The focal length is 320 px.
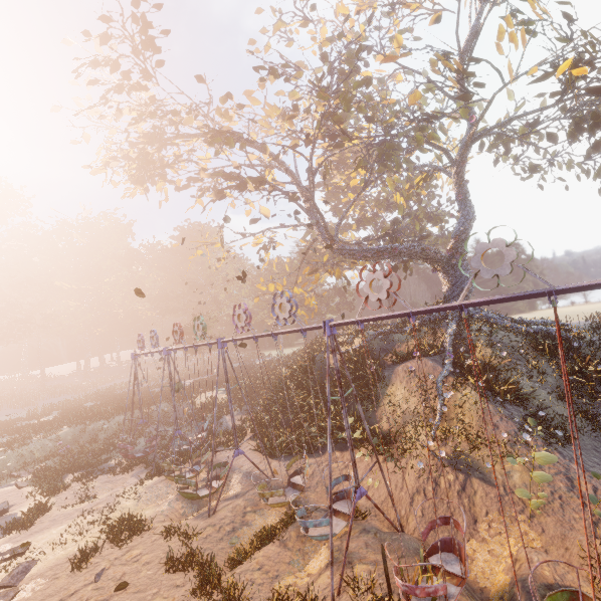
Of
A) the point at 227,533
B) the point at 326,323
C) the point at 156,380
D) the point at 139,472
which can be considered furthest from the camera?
the point at 156,380

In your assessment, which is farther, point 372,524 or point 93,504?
point 93,504

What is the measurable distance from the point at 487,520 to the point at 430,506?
164 cm

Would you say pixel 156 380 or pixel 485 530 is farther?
pixel 156 380

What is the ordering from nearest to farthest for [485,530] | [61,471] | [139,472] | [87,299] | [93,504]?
1. [485,530]
2. [93,504]
3. [139,472]
4. [61,471]
5. [87,299]

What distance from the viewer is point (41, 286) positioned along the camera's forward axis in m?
55.6

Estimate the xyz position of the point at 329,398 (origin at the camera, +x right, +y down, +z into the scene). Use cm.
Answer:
(74, 252, 837)

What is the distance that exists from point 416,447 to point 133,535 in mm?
10481

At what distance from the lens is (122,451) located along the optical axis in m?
19.3

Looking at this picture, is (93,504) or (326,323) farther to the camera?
(93,504)

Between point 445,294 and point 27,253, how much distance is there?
75925 millimetres

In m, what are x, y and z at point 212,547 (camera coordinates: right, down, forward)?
(-2.80, 7.82, 10.36)

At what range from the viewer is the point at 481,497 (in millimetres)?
10157

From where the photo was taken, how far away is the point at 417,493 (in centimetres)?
1105

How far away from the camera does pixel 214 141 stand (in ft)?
50.3

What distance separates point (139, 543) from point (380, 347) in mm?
14408

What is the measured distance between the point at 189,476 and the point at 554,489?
14105 mm

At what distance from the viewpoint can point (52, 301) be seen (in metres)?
60.6

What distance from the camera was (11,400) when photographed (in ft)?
156

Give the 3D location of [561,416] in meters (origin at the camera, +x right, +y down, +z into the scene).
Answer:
(10.02, 4.45, 12.57)

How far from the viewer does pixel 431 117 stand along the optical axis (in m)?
16.7

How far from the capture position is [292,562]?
9254 millimetres

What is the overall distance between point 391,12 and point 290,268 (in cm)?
3943
